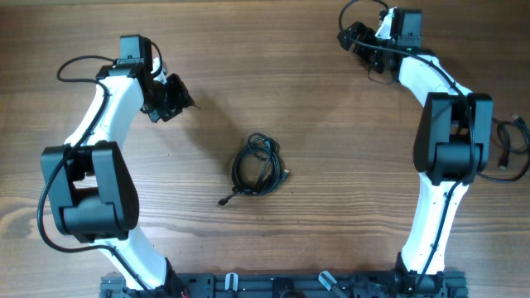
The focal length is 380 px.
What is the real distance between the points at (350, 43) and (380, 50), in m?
0.079
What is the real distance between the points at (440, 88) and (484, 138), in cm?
10.0
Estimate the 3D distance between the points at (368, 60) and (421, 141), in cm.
37.0
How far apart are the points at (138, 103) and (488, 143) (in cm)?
54.8
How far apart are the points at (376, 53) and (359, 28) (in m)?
0.075
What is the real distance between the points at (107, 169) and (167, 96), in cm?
33.8
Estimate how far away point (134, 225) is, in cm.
51.4
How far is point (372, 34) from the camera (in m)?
0.881
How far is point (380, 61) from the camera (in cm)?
86.0
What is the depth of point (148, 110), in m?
0.824
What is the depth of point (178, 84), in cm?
80.2
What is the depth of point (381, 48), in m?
0.851
